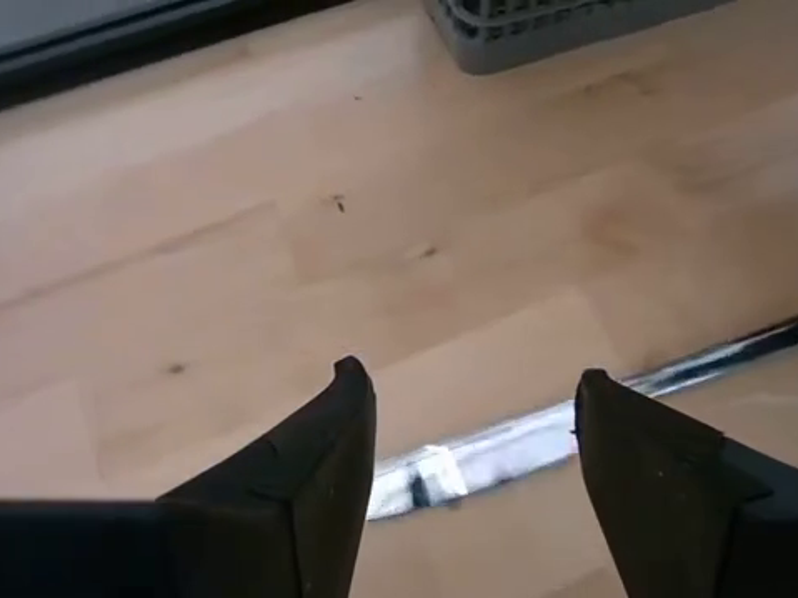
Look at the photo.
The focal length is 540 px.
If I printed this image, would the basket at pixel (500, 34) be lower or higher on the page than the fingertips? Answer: higher
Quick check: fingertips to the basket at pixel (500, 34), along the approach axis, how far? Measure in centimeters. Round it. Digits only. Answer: 18
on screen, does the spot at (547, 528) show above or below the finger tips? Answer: below
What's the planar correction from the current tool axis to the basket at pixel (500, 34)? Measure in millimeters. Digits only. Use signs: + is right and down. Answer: (+24, -89)
